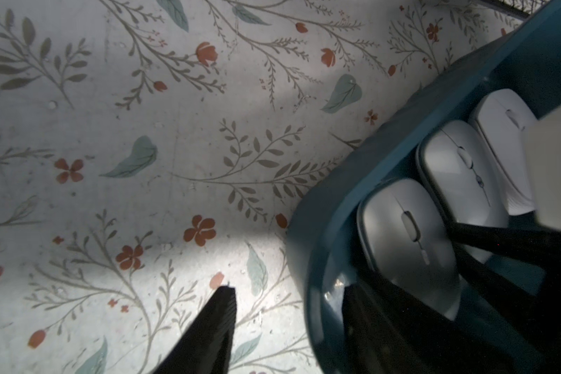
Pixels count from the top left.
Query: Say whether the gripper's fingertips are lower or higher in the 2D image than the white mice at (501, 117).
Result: lower
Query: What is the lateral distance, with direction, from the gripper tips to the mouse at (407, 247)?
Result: right by 6.9 centimeters
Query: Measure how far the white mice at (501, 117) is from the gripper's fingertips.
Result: 19.4 centimeters
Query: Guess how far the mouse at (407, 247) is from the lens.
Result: 13.4 centimeters
